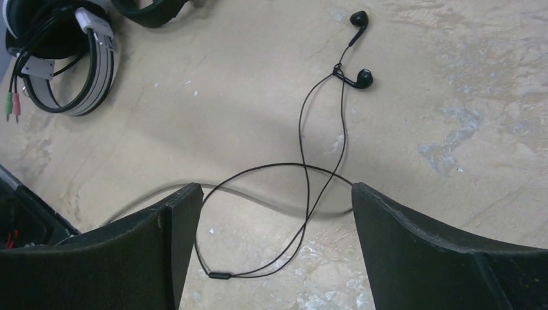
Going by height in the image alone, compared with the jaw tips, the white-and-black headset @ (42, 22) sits higher.
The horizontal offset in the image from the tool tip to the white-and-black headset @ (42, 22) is 31.6 centimetres to the left.
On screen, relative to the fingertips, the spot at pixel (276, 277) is lower.
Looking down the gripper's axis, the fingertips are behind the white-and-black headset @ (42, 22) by 29.6 centimetres.
